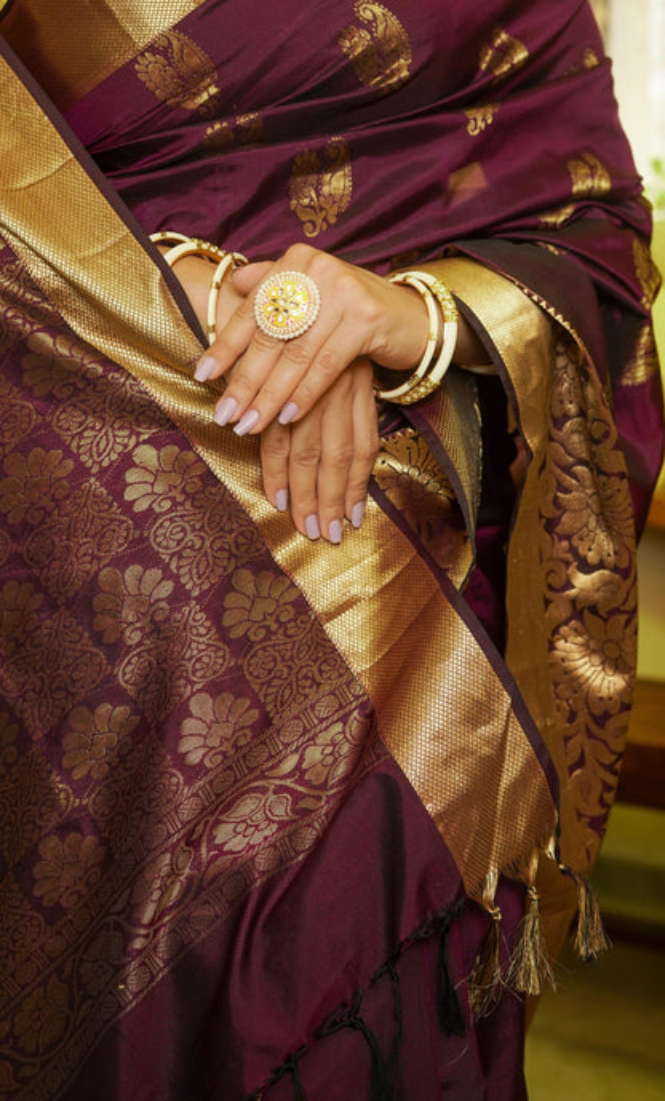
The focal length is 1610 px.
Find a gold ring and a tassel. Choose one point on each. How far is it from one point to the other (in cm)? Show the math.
Gold ring: pixel (286, 304), depth ≈ 90.3 cm
Tassel: pixel (486, 957), depth ≈ 91.5 cm
Gap in the image plane ≈ 38.6 cm
Depth gap = 91.5 − 90.3 = 1.2 cm
Straight-line distance = √(gap in the image plane² + depth gap²) = √(38.6² + 1.2²) = 38.6 cm
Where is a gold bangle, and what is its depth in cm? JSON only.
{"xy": [448, 342], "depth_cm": 96.6}
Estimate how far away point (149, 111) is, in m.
0.982
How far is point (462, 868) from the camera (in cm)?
88.7
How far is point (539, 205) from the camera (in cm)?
109.0
